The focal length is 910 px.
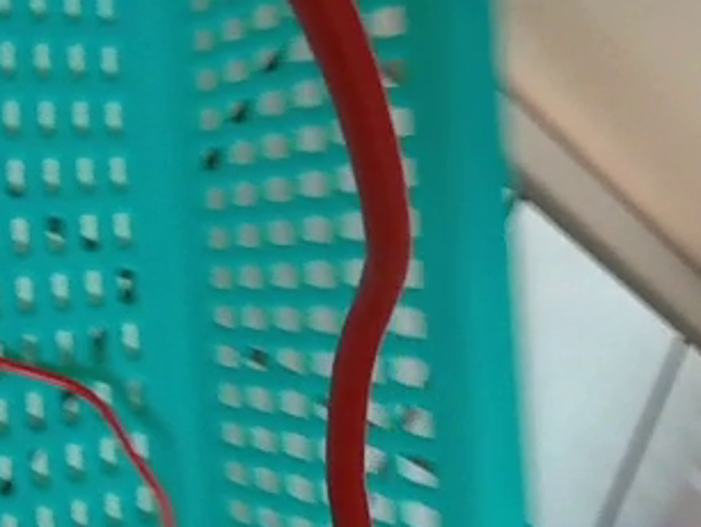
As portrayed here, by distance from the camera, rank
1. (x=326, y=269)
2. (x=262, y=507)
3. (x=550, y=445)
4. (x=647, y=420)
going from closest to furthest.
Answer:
(x=326, y=269)
(x=262, y=507)
(x=550, y=445)
(x=647, y=420)

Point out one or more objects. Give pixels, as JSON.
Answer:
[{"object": "red cable", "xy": [381, 205]}]

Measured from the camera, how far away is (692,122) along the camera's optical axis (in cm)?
30.0

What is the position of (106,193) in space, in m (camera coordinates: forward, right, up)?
(0.245, -0.066, 0.019)

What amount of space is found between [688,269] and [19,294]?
0.26 meters

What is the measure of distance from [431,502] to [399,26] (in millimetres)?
99

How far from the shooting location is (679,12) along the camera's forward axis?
261 millimetres

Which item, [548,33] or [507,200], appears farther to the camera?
[548,33]

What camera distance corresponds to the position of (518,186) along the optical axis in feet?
1.06

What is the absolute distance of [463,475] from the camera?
7.09 inches

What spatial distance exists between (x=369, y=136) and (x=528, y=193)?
0.903 feet

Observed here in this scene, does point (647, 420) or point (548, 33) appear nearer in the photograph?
point (548, 33)

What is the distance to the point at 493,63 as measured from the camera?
18.0cm

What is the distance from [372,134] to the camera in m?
0.06

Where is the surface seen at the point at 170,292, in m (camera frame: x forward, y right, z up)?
(0.251, -0.050, -0.008)

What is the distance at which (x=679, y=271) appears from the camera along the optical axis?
364mm

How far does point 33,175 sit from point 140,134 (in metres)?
0.03

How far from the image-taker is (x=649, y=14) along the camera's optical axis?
26.7 cm
